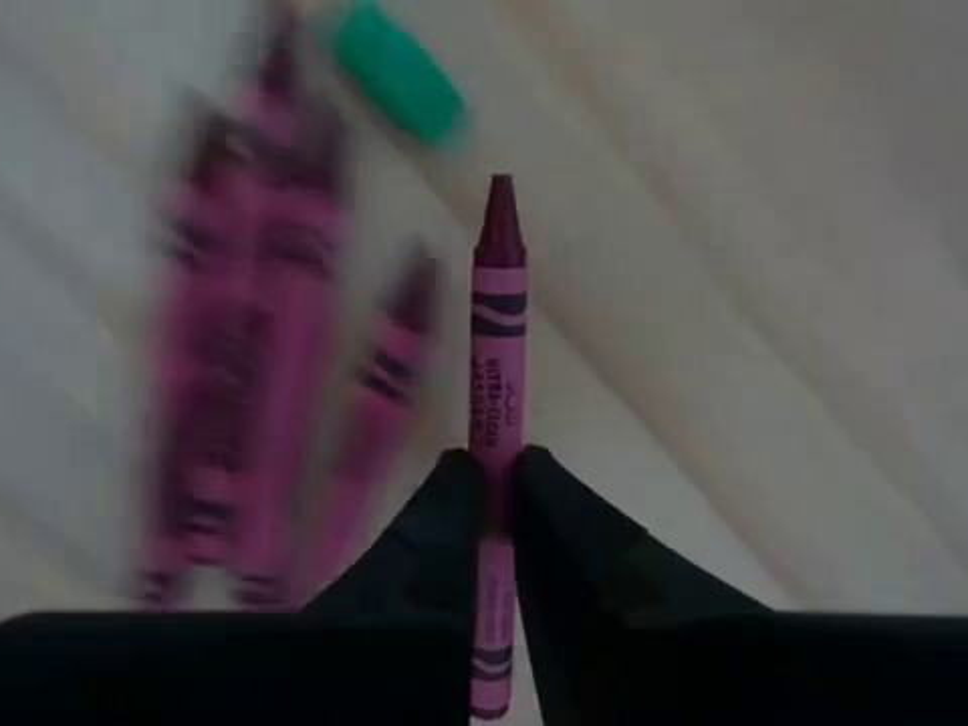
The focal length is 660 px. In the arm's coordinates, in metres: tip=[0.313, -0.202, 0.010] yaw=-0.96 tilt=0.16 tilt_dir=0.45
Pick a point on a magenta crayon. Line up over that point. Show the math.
Magenta crayon: at (497, 321)
Spot straight below the gripper: (482, 453)
Offset right in the image ≈ 0.000 m
Offset up in the image ≈ 0.026 m
Image right, in the arm's axes = (cos(yaw), sin(yaw)) = (cos(-0.96), sin(-0.96)) = (0.574, -0.819)
Image up, in the arm's axes = (-sin(yaw), cos(yaw)) = (0.819, 0.574)
Move = offset right * image right + offset up * image up = 0.000 * (0.574, -0.819) + 0.026 * (0.819, 0.574) = (0.021, 0.015) m
Target = tip + move = (0.313, -0.202) + (0.021, 0.015) = (0.334, -0.187) m
Length of the move = sqrt(0.021^2 + 0.015^2) = 0.026 m
Lined up before moving (within 0.02 m)? 0.026 >= 0.02, so no
